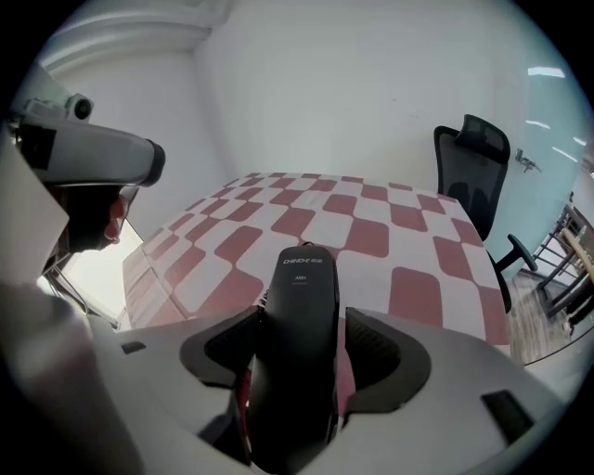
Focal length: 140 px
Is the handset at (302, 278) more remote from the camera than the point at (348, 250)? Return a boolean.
False
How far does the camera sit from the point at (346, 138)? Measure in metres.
0.735 metres.
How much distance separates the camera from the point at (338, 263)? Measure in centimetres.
Its depth is about 17.9 centimetres.
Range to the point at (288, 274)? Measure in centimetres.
I'd estimate 11.5 centimetres.
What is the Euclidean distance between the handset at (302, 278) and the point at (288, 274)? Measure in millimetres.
The distance is about 13 millimetres.
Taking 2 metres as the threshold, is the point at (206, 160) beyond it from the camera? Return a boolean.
False
